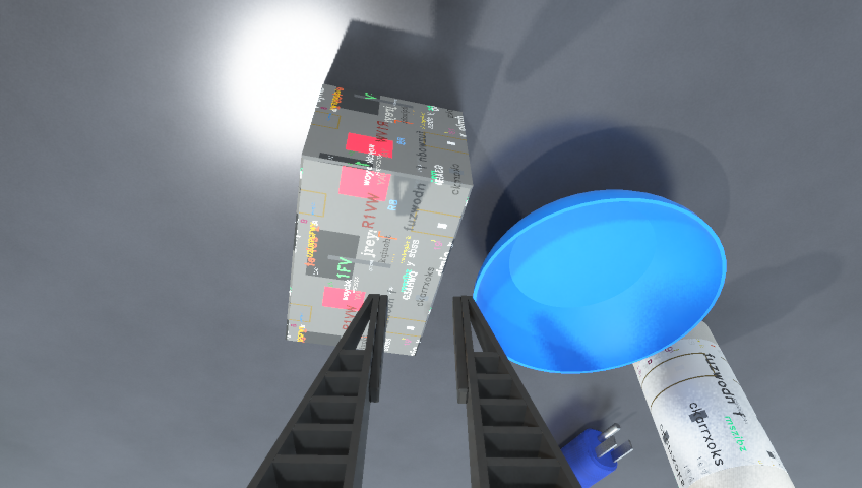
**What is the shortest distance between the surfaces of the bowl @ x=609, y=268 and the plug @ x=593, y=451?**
9 cm

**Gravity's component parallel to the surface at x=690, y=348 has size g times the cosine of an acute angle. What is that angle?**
0 degrees

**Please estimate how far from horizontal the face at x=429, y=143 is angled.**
90 degrees

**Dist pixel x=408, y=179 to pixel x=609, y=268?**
13 cm

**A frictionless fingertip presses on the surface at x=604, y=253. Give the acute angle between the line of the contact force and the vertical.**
0 degrees

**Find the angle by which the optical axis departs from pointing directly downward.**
41 degrees

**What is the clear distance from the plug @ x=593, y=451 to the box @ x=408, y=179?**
17 cm

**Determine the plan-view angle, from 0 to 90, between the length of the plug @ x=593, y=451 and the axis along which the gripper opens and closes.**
64 degrees

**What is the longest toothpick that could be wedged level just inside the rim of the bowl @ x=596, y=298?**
10 cm

